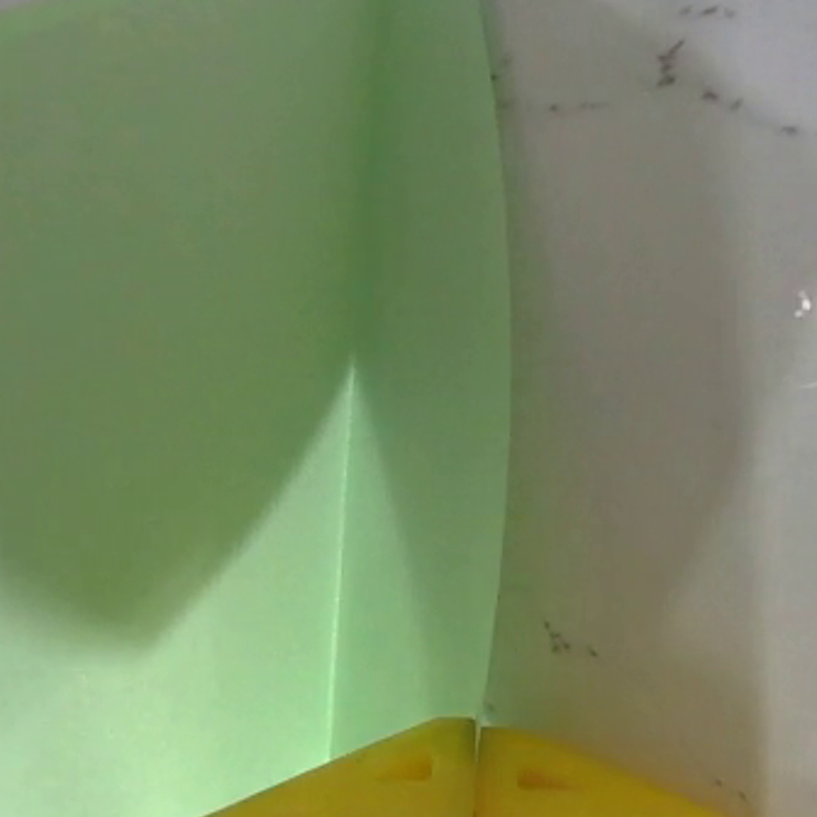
Which way is the light green paper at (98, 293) from the hand, and how far along each of the hand's axes in cm?
=> Left: 3.6 centimeters, up: 4.3 centimeters, forward: 1.7 centimeters.
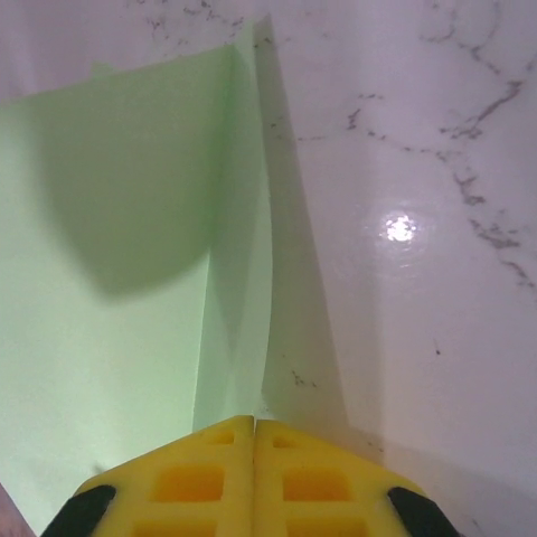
Which way is the green sheet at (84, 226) from the hand, and how far along each of the hand's axes in cm?
=> Left: 3.7 centimeters, up: 4.1 centimeters, forward: 2.0 centimeters.
